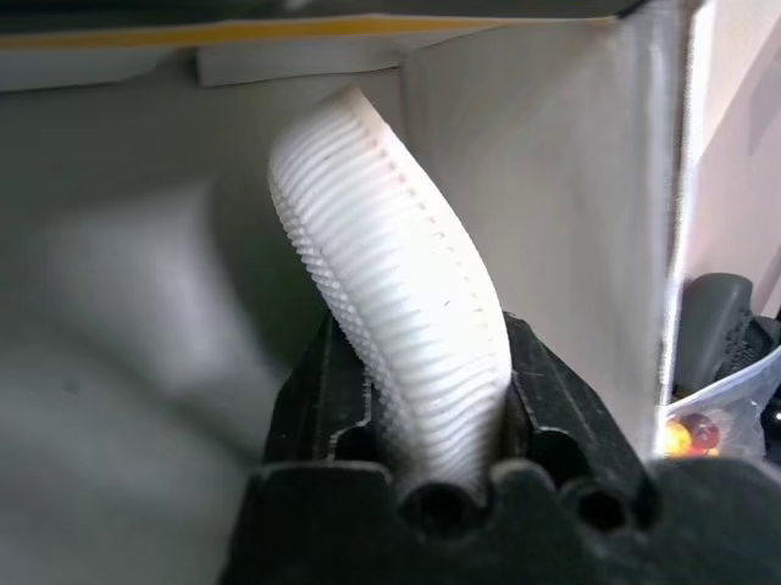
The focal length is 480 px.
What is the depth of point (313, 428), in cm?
5.9
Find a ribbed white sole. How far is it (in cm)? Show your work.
Location: (388, 255)
Edge pixels: (341, 325), (482, 262)
Size in the image = sqrt((482 - 341)**2 + (325 - 262)**2) = 154 px
Physical size ~ 2.1 cm
Distance from the camera = focal length * physical size / size in the image = 480 * 2.1 / 154 = 6.5 cm
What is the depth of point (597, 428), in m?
0.064
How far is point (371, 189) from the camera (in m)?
0.061
